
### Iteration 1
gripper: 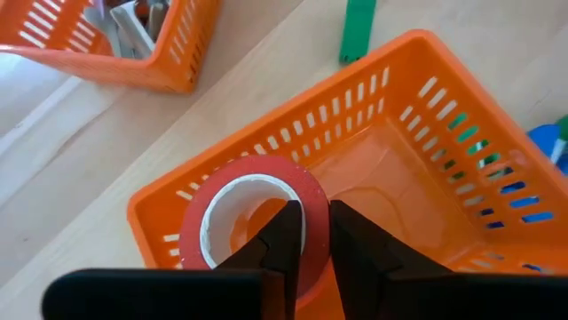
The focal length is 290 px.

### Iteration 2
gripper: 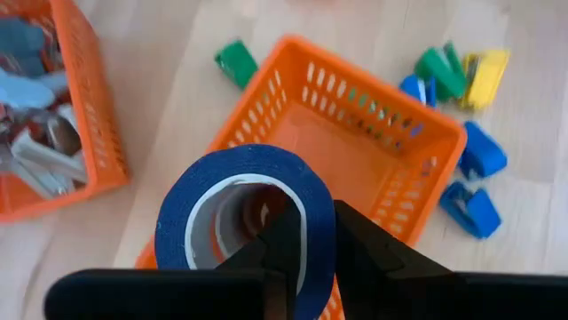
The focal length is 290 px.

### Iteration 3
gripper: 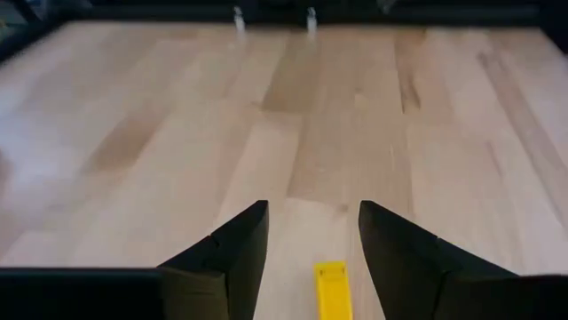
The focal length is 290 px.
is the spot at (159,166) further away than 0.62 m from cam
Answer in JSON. {"result": false}
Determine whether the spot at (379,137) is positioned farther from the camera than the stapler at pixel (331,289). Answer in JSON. {"result": true}
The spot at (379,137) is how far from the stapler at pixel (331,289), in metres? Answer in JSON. {"result_m": 0.147}
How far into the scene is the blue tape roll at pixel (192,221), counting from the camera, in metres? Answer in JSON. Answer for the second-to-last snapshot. {"result_m": 0.095}
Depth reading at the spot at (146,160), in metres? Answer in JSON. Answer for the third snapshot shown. {"result_m": 0.253}
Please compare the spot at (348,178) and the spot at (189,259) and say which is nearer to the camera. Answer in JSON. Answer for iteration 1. {"result": "spot at (189,259)"}
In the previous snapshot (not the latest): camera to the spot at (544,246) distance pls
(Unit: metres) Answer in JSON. {"result_m": 0.193}
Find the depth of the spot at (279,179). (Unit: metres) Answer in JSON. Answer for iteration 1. {"result_m": 0.108}
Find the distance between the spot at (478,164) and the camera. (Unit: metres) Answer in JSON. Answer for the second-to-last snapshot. {"result_m": 0.181}
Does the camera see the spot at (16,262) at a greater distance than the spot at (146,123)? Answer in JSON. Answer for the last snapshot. {"result": false}
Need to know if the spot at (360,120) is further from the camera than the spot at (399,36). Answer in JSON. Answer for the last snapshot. {"result": false}
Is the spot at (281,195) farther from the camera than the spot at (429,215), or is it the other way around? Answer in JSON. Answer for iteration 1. {"result": "spot at (429,215)"}
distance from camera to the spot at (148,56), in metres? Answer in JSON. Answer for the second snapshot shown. {"result_m": 0.216}
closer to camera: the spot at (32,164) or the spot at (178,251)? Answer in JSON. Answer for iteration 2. {"result": "spot at (178,251)"}
